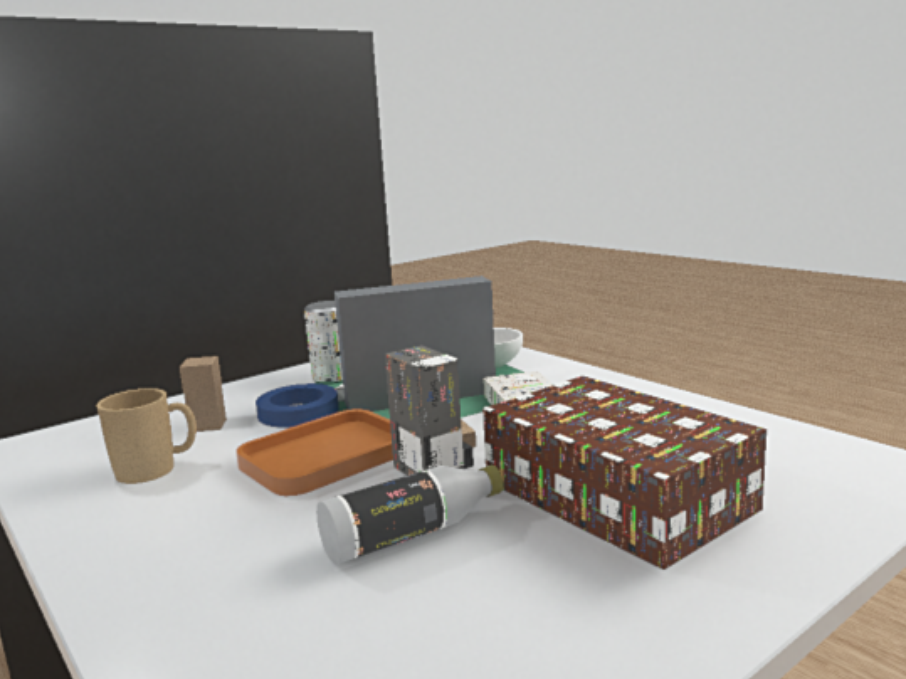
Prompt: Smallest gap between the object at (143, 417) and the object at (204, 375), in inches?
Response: approximately 3.3in

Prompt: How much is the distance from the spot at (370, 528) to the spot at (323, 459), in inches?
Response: approximately 9.4in

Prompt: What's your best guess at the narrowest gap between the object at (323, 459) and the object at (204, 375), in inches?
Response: approximately 4.7in

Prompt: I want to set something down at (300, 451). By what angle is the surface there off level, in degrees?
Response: approximately 0°

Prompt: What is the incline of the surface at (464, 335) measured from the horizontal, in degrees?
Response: approximately 90°

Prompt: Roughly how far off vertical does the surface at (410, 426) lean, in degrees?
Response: approximately 0°

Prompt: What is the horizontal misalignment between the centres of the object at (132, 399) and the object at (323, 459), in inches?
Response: approximately 8.6in

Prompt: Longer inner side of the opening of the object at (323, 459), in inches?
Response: approximately 6.8in

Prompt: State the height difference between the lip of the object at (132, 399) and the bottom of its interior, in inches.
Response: approximately 3.5in

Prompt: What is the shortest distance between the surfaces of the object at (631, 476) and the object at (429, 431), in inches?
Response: approximately 1.1in

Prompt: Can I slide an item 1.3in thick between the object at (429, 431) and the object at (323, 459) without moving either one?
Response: no

